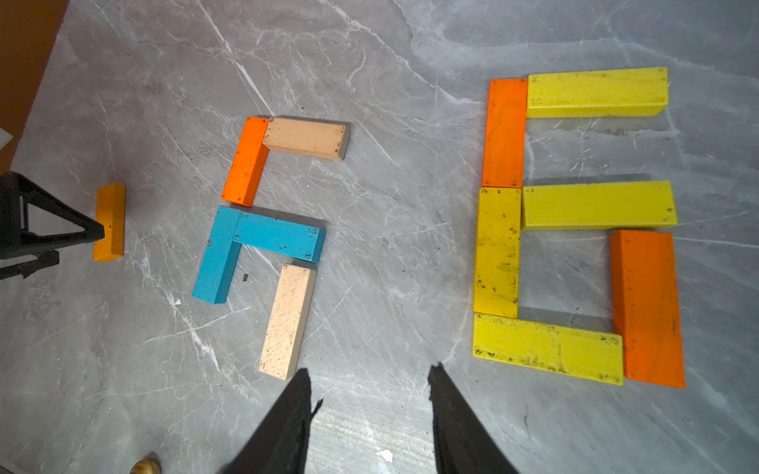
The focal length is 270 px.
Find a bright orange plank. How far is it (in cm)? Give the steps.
Location: (246, 160)
Opposite edges: (235, 203), (263, 118)
Span in pixels = √((263 - 235)² + (203 - 118)²) = 89 px
Actual span ≈ 8.9 cm
Depth = focal length × actual span / span in pixels = 270 × 8.9 / 89 = 27.0 cm
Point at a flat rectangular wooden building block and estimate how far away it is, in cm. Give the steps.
Location: (599, 205)
Opposite edges: (598, 183), (600, 228)
Span in pixels = √((600 - 598)² + (228 - 183)²) = 45 px
Actual span ≈ 3.1 cm
Depth = focal length × actual span / span in pixels = 270 × 3.1 / 45 = 18.6 cm
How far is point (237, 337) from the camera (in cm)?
25.9
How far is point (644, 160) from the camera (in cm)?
19.8
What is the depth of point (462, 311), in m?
0.211
